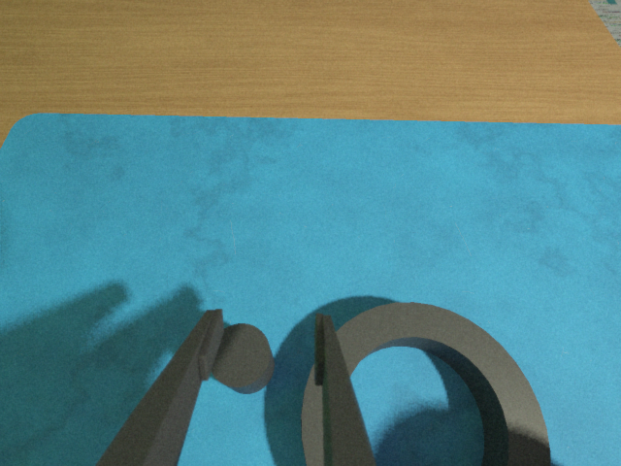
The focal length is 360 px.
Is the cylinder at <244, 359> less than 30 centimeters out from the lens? Yes
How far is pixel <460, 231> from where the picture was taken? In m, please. 0.241 meters
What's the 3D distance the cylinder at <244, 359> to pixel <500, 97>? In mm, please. 295 millimeters
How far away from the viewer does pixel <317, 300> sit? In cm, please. 21.4 centimeters
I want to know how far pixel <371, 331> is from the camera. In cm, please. 18.3 centimeters
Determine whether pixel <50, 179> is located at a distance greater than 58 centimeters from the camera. No
